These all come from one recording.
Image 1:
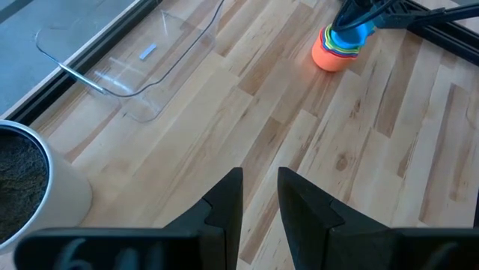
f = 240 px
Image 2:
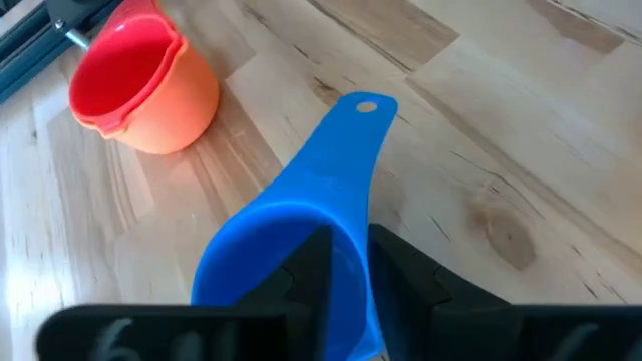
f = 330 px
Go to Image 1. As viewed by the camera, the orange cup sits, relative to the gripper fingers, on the right.
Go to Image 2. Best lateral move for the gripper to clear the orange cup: right.
